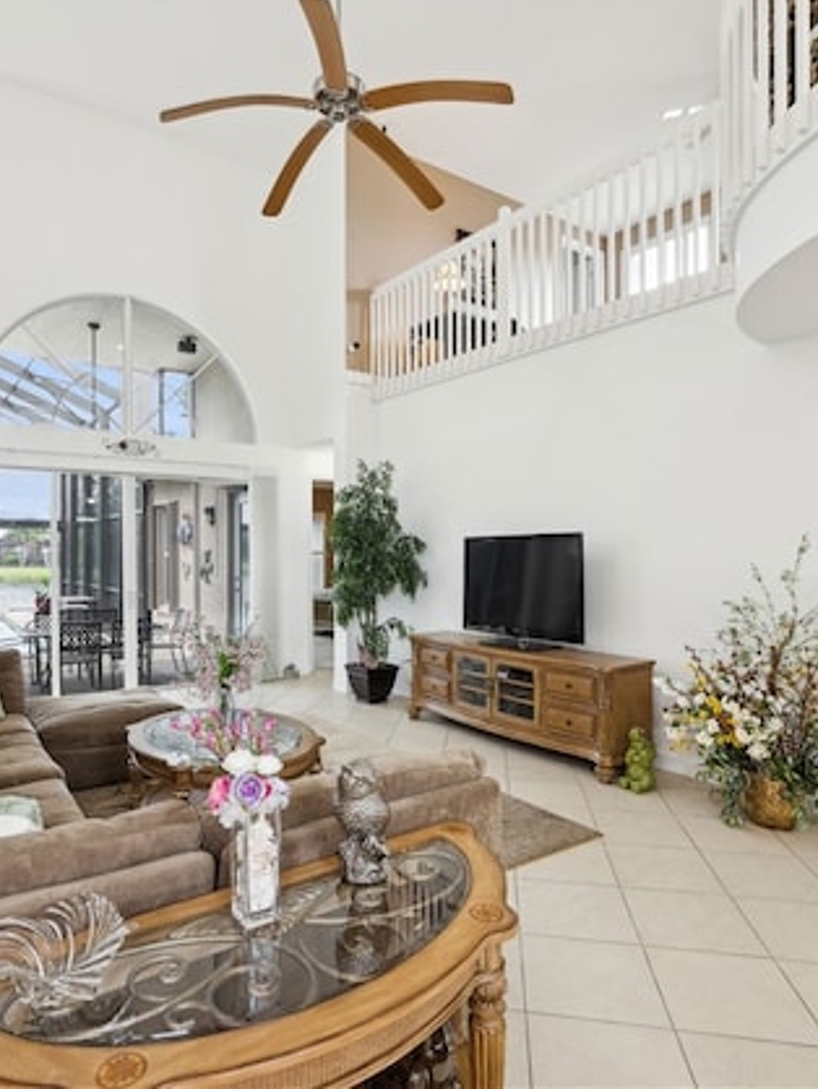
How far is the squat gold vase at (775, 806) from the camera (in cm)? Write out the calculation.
Edges: (744, 809), (800, 809)
Real span ≈ 27.7 cm
Span in the image = 800 - 744 = 56 px
Focal length ≈ 700 px
Distance from the camera = focal length · real span / span in the image = 700 · 27.7 / 56 = 346.2 cm
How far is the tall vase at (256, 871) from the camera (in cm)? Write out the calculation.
Edges: (256, 815), (255, 929)
Real span ≈ 24.4 cm
Span in the image = √((256 - 255)² + (929 - 815)²) = 114 px
Distance from the camera = focal length · real span / span in the image = 700 · 24.4 / 114 = 149.8 cm
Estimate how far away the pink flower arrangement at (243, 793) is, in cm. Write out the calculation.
Edges: (208, 791), (289, 791)
Real span ≈ 17.3 cm
Span in the image = 289 - 208 = 81 px
Distance from the camera = focal length · real span / span in the image = 700 · 17.3 / 81 = 149.5 cm
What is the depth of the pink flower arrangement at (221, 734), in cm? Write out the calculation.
Edges: (178, 727), (274, 720)
Real span ≈ 30.0 cm
Span in the image = √((274 - 178)² + (727 - 720)²) = 96 px
Distance from the camera = focal length · real span / span in the image = 700 · 30.0 / 96 = 218.8 cm
